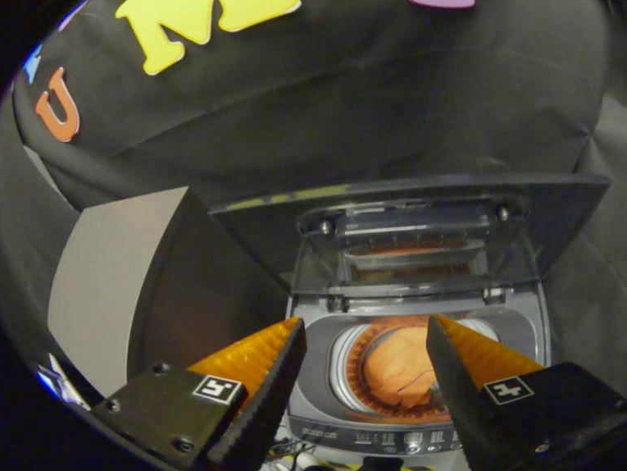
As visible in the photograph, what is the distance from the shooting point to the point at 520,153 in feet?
1.47

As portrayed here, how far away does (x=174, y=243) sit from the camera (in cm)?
24.5

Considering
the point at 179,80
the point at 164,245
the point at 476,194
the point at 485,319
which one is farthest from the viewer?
the point at 179,80

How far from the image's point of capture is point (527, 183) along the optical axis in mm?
143

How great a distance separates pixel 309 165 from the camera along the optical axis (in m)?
0.66

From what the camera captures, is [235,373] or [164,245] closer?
[235,373]

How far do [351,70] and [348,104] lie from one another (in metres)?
0.09

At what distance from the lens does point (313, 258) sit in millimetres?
275

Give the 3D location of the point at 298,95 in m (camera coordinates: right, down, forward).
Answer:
(-0.045, -0.315, 0.459)

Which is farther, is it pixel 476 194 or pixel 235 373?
pixel 476 194

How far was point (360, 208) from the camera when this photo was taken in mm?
197

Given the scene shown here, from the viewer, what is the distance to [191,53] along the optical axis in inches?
13.26

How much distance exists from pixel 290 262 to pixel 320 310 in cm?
12.5

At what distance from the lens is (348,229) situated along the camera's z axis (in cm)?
20.8

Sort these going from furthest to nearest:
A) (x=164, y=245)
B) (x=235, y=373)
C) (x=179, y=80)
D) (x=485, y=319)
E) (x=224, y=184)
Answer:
(x=224, y=184) > (x=179, y=80) > (x=485, y=319) > (x=164, y=245) > (x=235, y=373)

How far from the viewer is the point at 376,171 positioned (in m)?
0.67

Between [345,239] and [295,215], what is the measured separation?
4.7 cm

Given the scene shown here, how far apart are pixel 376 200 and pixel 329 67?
1.274 ft

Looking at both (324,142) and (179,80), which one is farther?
(324,142)

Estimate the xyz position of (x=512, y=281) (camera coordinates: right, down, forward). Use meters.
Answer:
(0.258, 0.078, 0.272)

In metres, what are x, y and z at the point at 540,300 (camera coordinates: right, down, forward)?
(0.304, 0.115, 0.254)

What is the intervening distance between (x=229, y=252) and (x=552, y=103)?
65.5 centimetres

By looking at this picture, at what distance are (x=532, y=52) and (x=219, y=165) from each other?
788 millimetres
